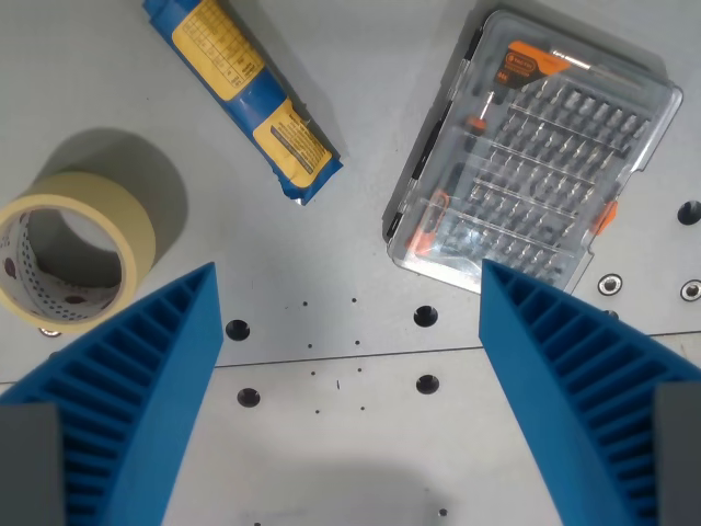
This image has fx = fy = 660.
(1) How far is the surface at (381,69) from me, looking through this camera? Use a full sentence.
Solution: In this image, the depth of the surface at (381,69) is roughly 41.9 centimetres.
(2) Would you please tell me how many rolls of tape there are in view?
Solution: There is one roll of tape.
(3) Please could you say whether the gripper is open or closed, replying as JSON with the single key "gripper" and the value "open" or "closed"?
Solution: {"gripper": "open"}
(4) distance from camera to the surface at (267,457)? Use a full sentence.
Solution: The estimated depth of the surface at (267,457) from the camera is 54.4 centimetres.
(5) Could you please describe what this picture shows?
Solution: A gripper with blue ribbed fingers is above a grey surface with holes in it, on which lie a roll of pale yellow tape, a blue and yellow packet, and a clear case of small metal bits.
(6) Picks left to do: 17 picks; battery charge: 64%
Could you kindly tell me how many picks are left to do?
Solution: 17 picks
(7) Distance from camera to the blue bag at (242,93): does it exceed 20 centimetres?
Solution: Yes.
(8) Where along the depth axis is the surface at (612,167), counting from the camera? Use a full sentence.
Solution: Relative to the camera, the surface at (612,167) sits at a depth of 43.0 centimetres.
